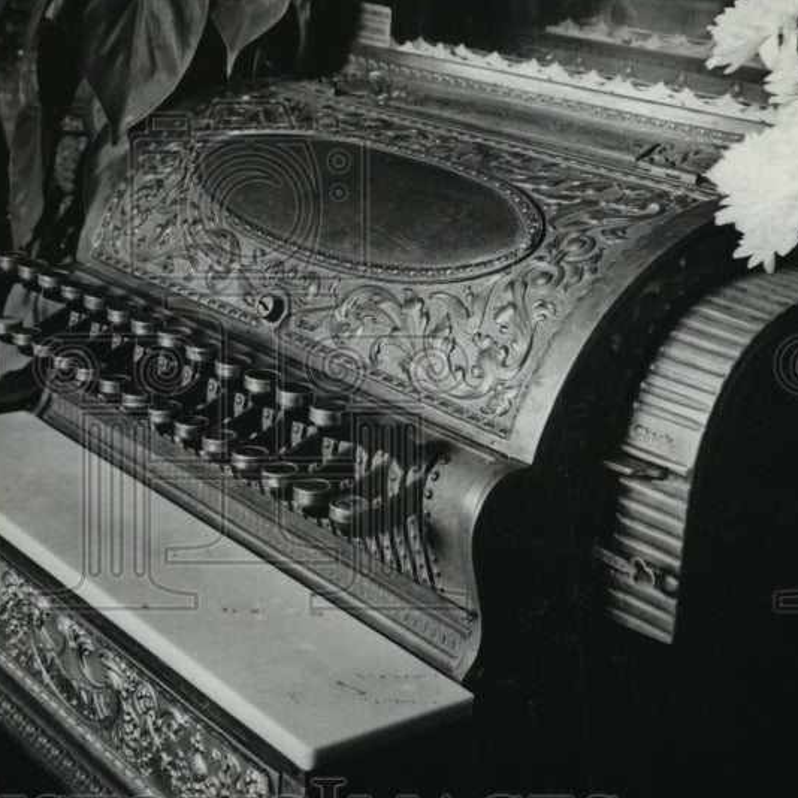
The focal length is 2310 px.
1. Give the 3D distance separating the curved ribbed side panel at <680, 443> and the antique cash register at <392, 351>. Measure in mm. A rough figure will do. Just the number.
153
